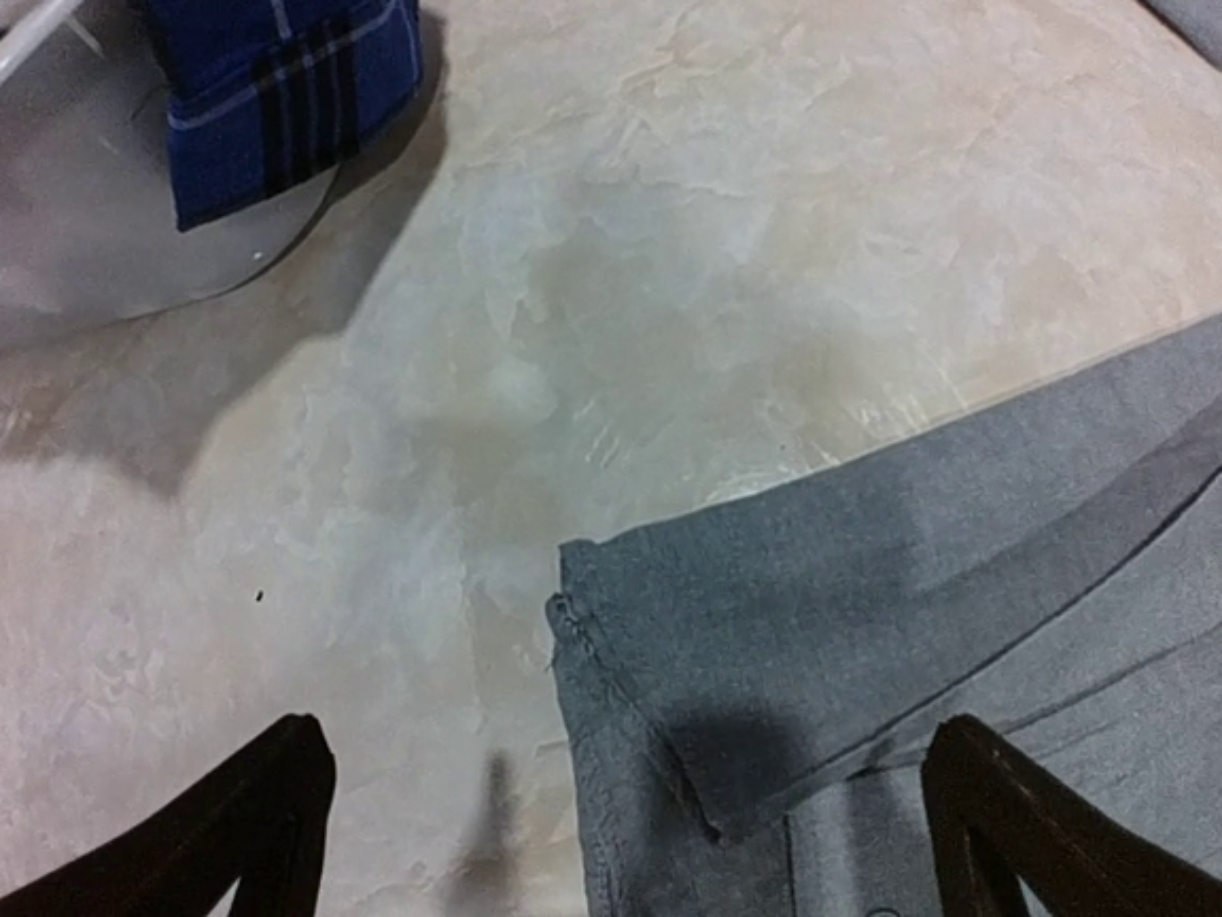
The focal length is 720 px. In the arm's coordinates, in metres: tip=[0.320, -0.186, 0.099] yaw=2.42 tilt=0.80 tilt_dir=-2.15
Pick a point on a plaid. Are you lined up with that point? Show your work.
Plaid: pixel (274, 3)
Going straight down, the gripper lands at: (675, 717)
Offset right in the picture ≈ -0.093 m
Offset up in the picture ≈ 0.168 m
Picture right, in the arm's axes = (cos(yaw), sin(yaw)) = (cos(2.42), sin(2.42)) = (-0.751, 0.661)
Picture up, in the arm's axes = (-sin(yaw), cos(yaw)) = (-0.661, -0.751)
Move = offset right × picture right + offset up × picture up = -0.093 × (-0.751, 0.661) + 0.168 × (-0.661, -0.751) = (-0.041, -0.188) m
Target = tip + move = (0.320, -0.186) + (-0.041, -0.188) = (0.279, -0.374) m
Distance to move = √((-0.041)² + (-0.188)²) = 0.192 m
Lined up (within 0.02 m)? 0.192 ≥ 0.02, so no
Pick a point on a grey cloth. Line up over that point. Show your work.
Grey cloth: pixel (1070, 567)
Going straight down, the gripper lands at: (675, 717)
Offset right in the picture ≈ 0.113 m
Offset up in the picture ≈ 0.032 m
Picture right, in the arm's axes = (cos(yaw), sin(yaw)) = (cos(2.42), sin(2.42)) = (-0.751, 0.661)
Picture up, in the arm's axes = (-sin(yaw), cos(yaw)) = (-0.661, -0.751)
Move = offset right × picture right + offset up × picture up = 0.113 × (-0.751, 0.661) + 0.032 × (-0.661, -0.751) = (-0.106, 0.051) m
Target = tip + move = (0.320, -0.186) + (-0.106, 0.051) = (0.214, -0.135) m
Distance to move = √((-0.106)² + 0.051²) = 0.118 m
Lined up before the move (within 0.02 m)? 0.118 ≥ 0.02, so no
